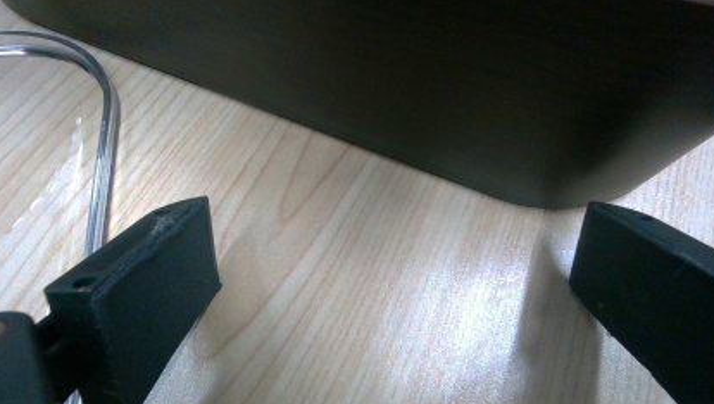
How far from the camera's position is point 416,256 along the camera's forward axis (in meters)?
0.098

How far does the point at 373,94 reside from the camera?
8.9 centimetres

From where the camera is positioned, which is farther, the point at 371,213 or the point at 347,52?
the point at 371,213

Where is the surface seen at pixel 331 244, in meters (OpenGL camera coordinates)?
(-0.007, -0.011, -0.099)

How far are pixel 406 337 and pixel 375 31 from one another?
2.68 inches

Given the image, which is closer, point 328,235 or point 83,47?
point 328,235

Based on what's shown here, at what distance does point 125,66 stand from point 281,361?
110mm

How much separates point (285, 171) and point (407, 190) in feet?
0.117

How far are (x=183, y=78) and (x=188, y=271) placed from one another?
0.076m

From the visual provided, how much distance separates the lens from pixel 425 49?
0.235ft

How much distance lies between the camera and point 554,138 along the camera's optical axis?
0.078m

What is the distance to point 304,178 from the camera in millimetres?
108

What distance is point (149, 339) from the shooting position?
0.208 ft

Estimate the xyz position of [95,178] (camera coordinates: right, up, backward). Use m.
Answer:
(-0.075, 0.007, -0.107)

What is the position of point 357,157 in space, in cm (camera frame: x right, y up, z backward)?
(0.0, 1.3, -11.1)

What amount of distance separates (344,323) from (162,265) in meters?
0.044

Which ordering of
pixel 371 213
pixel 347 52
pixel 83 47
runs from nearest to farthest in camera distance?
pixel 347 52 → pixel 371 213 → pixel 83 47

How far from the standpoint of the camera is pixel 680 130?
0.069 meters

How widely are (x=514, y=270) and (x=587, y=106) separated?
0.149ft

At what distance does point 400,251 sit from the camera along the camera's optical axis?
3.88 inches

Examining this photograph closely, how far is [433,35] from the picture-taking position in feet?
0.224

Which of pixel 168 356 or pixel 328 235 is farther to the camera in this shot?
pixel 328 235

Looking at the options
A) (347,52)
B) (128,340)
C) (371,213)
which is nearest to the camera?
(128,340)
